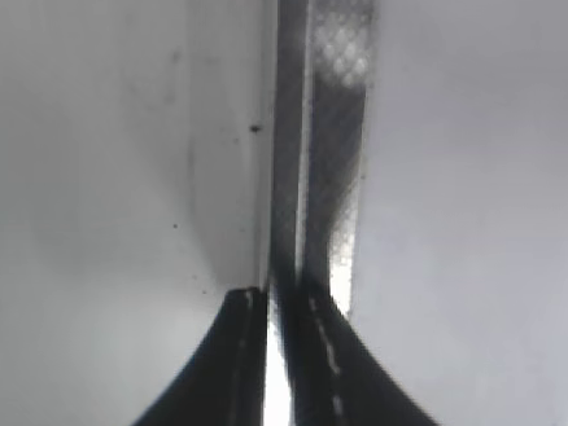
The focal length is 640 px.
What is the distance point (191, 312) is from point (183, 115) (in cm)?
4.0

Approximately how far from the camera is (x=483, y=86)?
0.356 ft

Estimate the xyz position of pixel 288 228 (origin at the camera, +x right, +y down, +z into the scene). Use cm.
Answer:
(0.1, 0.3, 11.7)

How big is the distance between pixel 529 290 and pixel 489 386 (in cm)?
2.3

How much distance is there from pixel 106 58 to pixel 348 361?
60 mm

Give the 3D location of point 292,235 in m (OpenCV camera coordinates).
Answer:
(0.002, 0.004, 0.117)

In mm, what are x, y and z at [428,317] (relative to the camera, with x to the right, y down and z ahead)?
(28, 20, 128)

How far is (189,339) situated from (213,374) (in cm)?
4.1

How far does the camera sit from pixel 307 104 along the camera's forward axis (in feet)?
0.35

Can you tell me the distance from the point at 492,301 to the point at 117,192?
74 millimetres

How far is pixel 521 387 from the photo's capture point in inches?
5.45

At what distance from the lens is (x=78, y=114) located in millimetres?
106

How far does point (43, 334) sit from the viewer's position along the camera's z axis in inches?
4.88

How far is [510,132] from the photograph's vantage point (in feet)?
0.37

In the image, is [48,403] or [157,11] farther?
[48,403]

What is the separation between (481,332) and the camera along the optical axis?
13.1cm

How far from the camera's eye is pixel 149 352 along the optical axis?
0.13 meters

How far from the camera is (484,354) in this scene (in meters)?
0.13

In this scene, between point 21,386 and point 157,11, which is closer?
point 157,11
